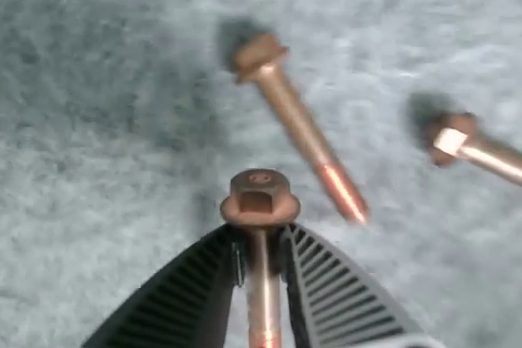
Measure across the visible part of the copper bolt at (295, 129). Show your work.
Actual span ≈ 6.0 cm
Endpoints: (250, 42), (329, 195)
Span in the image = √((329 − 250)² + (195 − 42)²) = 172 px
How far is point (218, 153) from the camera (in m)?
0.152
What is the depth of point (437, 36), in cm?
14.5
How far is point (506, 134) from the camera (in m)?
0.153
